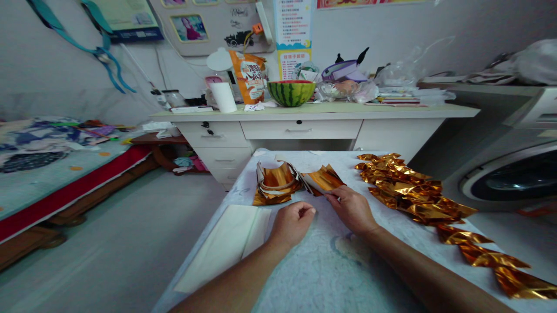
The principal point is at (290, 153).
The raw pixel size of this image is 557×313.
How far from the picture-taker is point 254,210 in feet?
1.131

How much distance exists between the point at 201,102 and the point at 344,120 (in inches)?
28.75

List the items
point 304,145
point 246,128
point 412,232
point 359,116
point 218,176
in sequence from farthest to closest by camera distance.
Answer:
1. point 304,145
2. point 218,176
3. point 246,128
4. point 359,116
5. point 412,232

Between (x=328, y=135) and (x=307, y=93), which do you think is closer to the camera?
(x=307, y=93)

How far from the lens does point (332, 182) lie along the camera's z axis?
398 mm

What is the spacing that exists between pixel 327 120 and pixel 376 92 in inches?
11.83

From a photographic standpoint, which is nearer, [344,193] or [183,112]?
[344,193]

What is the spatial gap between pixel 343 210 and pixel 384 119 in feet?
1.580

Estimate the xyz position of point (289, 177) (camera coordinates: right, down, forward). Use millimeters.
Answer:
(-2, 92, 395)

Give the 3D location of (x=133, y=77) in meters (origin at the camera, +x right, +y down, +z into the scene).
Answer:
(-1.147, -0.752, 0.987)

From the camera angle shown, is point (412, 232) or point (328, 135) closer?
point (412, 232)

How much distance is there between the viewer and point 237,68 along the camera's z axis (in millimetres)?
584

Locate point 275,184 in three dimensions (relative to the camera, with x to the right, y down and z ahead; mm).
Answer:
(-39, 107, 360)

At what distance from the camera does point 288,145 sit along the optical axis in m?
1.092

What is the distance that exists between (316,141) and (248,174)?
71.8 cm

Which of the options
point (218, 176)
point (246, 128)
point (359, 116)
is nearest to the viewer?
point (359, 116)

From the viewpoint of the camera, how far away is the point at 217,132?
0.609m

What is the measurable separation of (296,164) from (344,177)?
18.5 centimetres

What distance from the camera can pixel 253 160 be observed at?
572 millimetres

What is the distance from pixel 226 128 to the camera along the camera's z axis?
1.955ft

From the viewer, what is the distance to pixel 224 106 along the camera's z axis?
538 mm

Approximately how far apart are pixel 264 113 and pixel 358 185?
49.0cm

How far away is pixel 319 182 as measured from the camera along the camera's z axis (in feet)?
1.328
